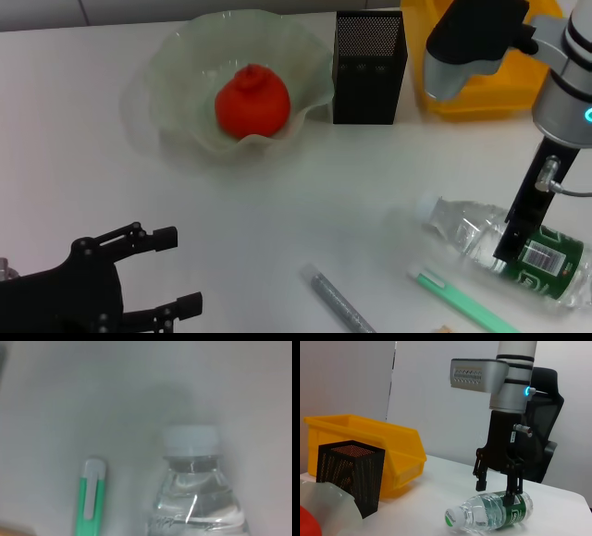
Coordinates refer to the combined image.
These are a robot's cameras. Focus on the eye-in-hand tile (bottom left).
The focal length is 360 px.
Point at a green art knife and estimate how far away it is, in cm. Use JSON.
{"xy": [86, 520], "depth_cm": 22.8}
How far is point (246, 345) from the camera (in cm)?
23.1
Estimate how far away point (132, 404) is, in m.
0.232
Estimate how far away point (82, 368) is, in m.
0.232
